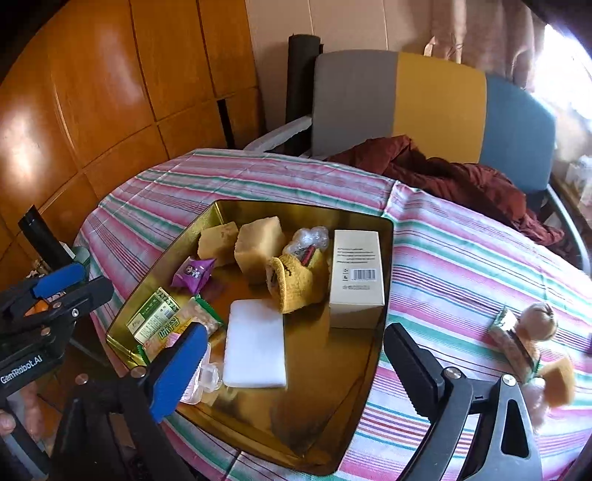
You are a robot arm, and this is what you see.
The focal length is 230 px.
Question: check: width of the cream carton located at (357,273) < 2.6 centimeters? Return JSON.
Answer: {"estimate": false}

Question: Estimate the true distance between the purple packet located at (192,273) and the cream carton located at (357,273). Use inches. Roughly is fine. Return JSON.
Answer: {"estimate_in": 8}

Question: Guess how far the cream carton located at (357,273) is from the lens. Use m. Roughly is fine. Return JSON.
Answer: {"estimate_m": 0.21}

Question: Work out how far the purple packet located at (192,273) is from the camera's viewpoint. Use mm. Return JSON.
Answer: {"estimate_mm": 271}

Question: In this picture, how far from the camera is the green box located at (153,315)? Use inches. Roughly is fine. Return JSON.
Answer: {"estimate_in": 9}

